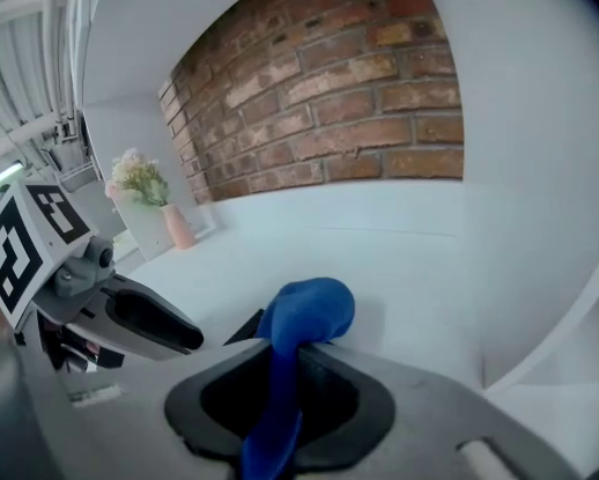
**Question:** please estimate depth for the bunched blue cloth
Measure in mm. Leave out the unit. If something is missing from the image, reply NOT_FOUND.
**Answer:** 111

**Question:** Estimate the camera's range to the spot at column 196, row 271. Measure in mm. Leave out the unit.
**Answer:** 302

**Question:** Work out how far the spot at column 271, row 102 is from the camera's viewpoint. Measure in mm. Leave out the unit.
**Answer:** 335

